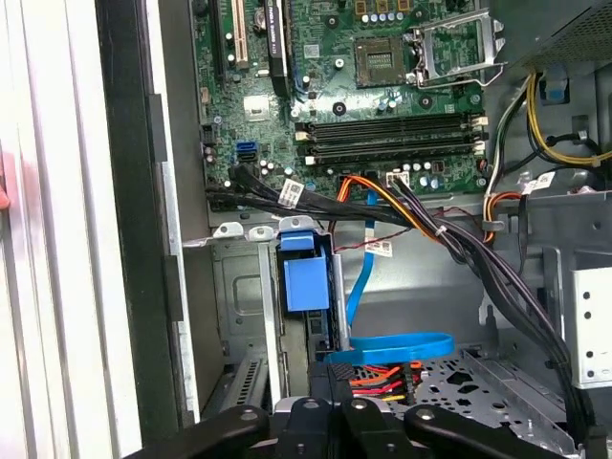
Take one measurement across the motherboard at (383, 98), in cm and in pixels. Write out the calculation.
Physical size ≈ 24.4 cm
Edge pixels: (200, 98), (482, 98)
Size in the image = 482 − 200 = 282 px
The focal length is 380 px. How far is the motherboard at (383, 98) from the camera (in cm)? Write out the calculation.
Distance = focal length × physical size ÷ size in the image = 380 × 24.4 ÷ 282 = 32.9 cm
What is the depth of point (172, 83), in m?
0.251
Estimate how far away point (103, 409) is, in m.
0.357
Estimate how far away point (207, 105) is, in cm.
32.7
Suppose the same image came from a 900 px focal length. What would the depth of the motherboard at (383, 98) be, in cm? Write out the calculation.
Distance = focal length × physical size ÷ size in the image = 900 × 24.4 ÷ 282 = 77.9 cm
